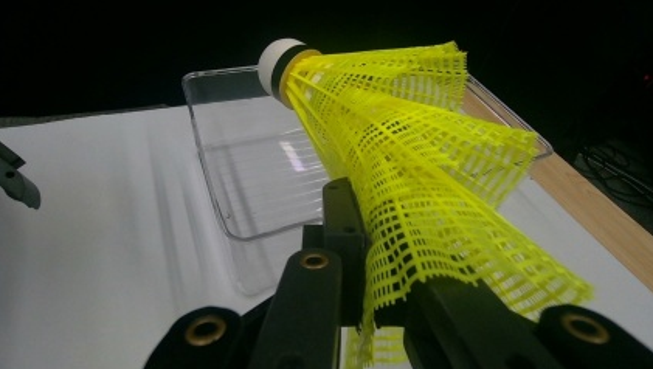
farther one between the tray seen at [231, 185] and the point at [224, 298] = the tray seen at [231, 185]
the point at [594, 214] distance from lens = 360 mm
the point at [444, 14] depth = 1004 mm
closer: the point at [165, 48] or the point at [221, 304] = the point at [221, 304]
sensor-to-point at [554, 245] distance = 302 mm
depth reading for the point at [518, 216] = 318 mm
